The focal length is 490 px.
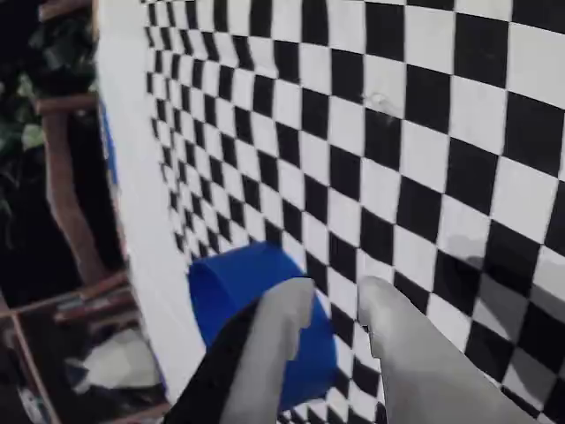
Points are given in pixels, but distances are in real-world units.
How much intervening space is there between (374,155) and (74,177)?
29.70 inches

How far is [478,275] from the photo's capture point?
0.499 ft

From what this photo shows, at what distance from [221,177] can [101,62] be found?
1.051 ft

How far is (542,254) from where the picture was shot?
0.129 metres

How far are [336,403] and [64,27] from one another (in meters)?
0.928

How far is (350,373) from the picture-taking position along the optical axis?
0.777 feet

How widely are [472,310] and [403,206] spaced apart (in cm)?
4.6

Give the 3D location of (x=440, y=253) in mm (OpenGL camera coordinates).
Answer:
(43, -16, -165)

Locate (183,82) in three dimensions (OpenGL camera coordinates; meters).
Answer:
(-0.091, 0.085, -0.307)

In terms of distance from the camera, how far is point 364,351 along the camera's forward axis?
0.221 meters

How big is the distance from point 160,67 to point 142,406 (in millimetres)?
1257

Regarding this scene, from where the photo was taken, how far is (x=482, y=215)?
145mm

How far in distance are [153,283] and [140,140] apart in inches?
7.80

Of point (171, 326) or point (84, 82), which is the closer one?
point (171, 326)

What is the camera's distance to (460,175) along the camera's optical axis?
0.148m

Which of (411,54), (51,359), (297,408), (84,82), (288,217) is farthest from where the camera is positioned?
(51,359)

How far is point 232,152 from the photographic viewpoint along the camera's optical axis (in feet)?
0.893

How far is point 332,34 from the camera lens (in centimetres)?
17.7

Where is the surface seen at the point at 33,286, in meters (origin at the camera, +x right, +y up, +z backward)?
(-0.736, -0.202, -1.031)

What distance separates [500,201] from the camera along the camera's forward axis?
0.451 feet

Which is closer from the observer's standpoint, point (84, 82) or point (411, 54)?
point (411, 54)

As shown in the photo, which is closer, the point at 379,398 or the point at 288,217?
the point at 379,398

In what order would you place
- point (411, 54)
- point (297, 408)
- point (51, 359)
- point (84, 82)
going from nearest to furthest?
point (411, 54)
point (297, 408)
point (84, 82)
point (51, 359)
